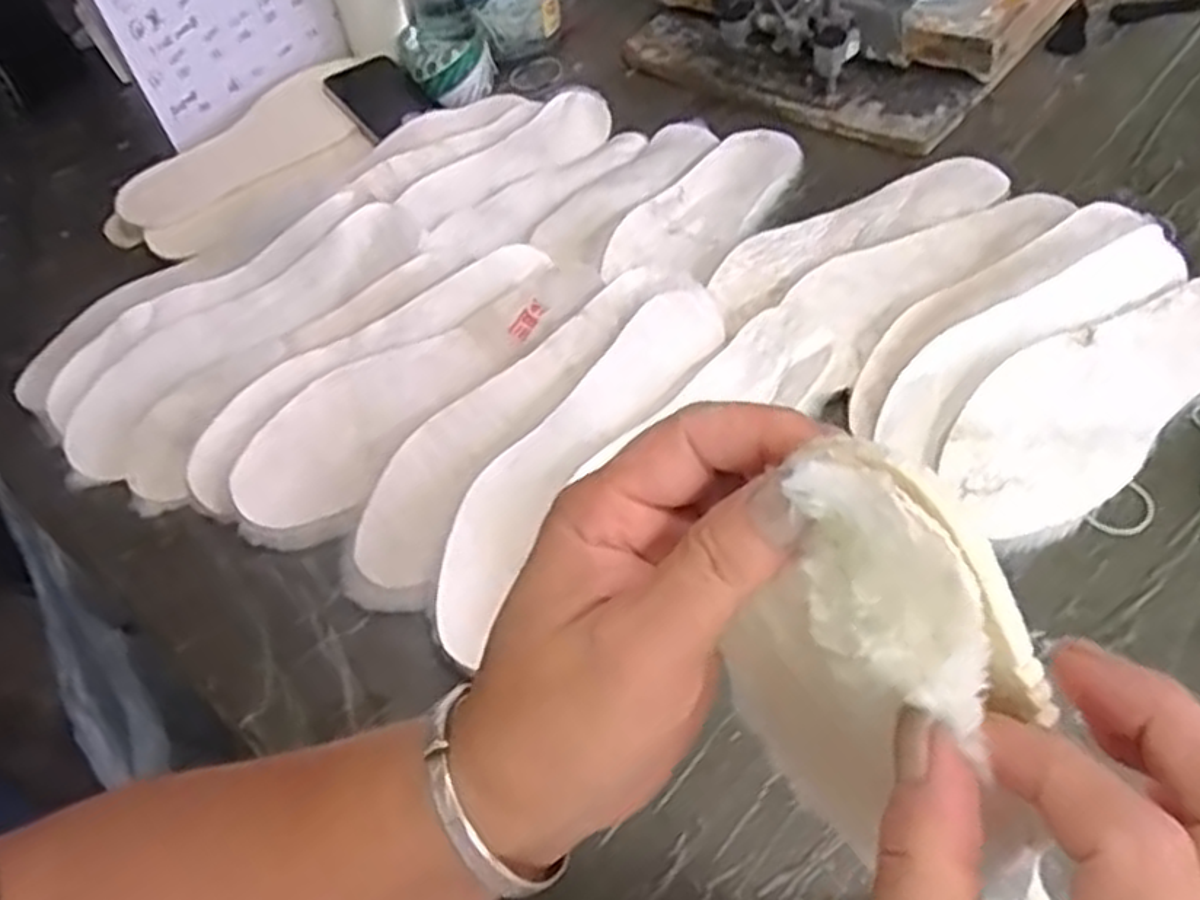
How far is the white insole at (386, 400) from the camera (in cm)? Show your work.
Endpoints: (275, 549), (565, 265)
Physical span ≈ 27.5 cm
Span in pixels = √((565 − 275)² + (549 − 265)²) = 406 px
Focal length ≈ 960 px
Depth = focal length × physical span ÷ span in pixels = 960 × 27.5 ÷ 406 = 65.0 cm
